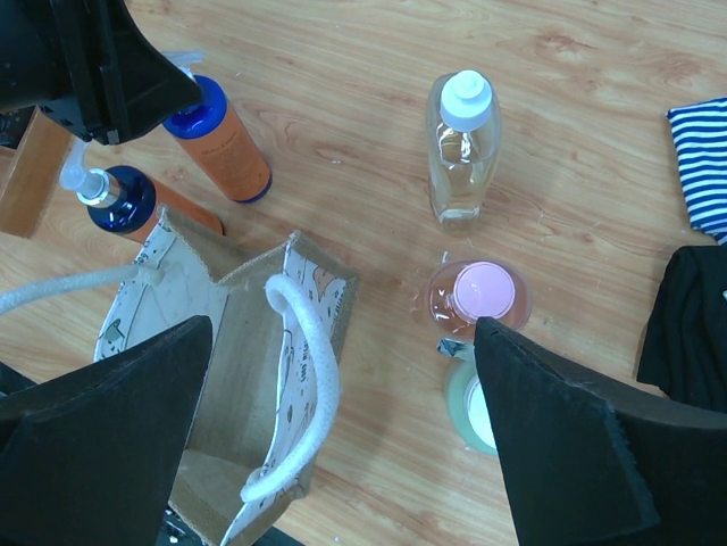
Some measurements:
L/R of the blue-and-white striped cloth at (x=698, y=124) w.r.t. gripper: Right.
L/R of the bag at (x=268, y=403) w.r.t. gripper: Left.
L/R of the white cap at (x=468, y=90) w.r.t. gripper: Right.
